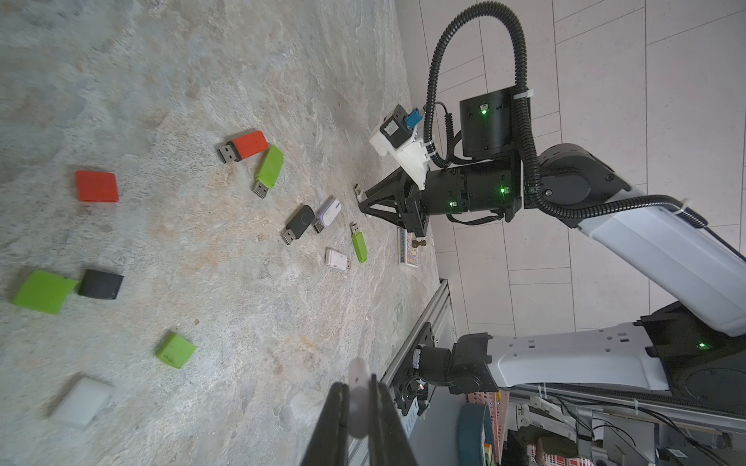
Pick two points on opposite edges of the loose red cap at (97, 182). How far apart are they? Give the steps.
Actual span ≈ 1.7 cm
Edge pixels: (97, 171), (97, 202)
Span in the image = 202 - 171 = 31 px
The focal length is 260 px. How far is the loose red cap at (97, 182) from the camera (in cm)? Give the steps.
Distance from the camera = focal length × actual span / span in the image = 260 × 1.7 / 31 = 14.3 cm
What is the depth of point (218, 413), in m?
0.202
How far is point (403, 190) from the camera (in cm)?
35.5
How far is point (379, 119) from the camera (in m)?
0.484
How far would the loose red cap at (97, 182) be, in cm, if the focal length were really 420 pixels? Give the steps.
Distance from the camera = focal length × actual span / span in the image = 420 × 1.7 / 31 = 23.0 cm
